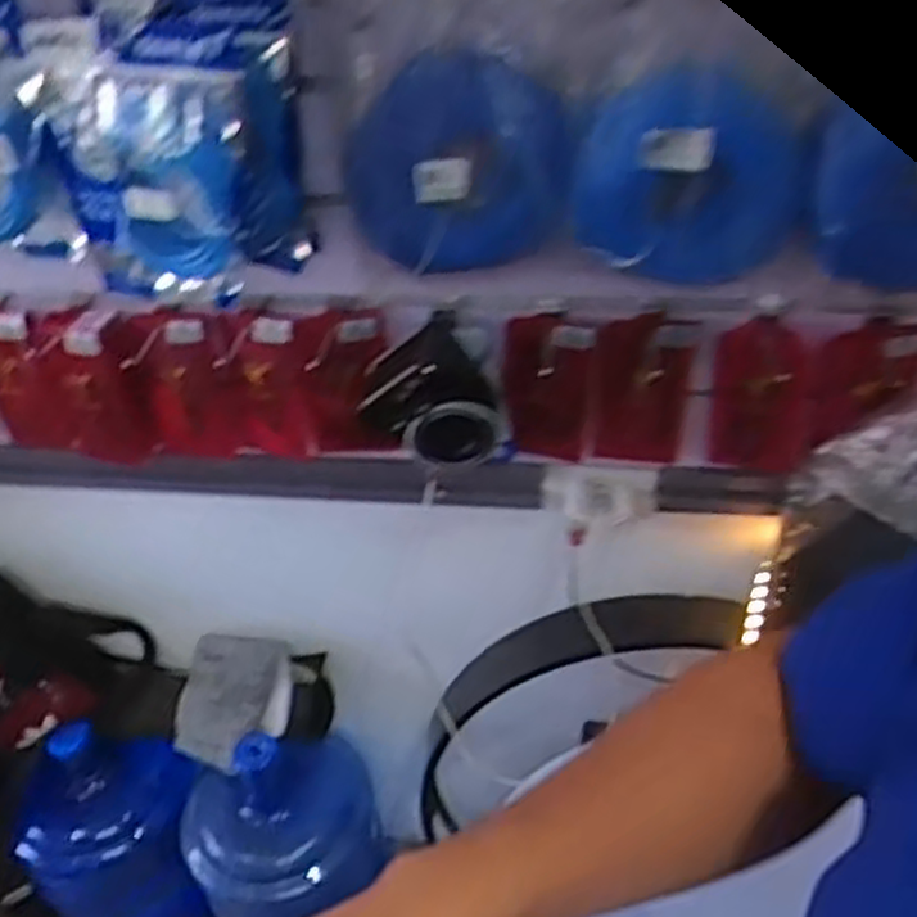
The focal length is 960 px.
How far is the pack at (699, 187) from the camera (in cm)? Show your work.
Edges: (573, 179), (801, 179)
True span ≈ 18.5 cm
Apparent span = 801 − 573 = 228 px
Distance = focal length × true span / apparent span = 960 × 18.5 / 228 = 77.9 cm
